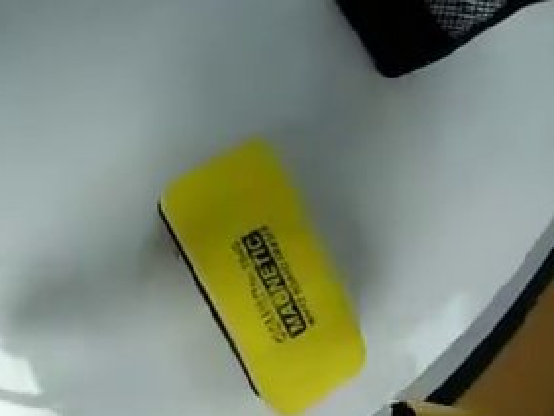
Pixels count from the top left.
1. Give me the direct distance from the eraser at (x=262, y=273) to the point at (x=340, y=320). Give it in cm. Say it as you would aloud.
Four centimetres.
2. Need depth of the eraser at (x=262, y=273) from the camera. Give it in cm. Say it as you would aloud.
Sixteen centimetres.
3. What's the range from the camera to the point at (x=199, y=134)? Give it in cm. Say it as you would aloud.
Eighteen centimetres.
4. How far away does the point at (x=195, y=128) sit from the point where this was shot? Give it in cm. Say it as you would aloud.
Eighteen centimetres.
